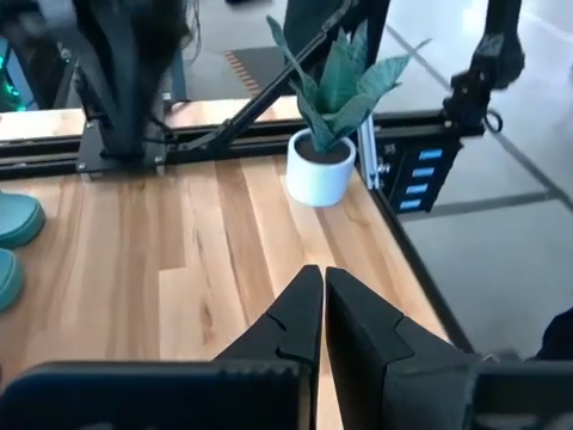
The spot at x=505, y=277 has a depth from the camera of 164.9 cm.
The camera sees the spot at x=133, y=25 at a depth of 25.5 cm.
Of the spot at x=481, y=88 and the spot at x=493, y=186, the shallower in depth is the spot at x=481, y=88.
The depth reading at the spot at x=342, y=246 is 53.0 cm.
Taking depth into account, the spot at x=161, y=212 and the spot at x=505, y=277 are 159.8 cm apart.
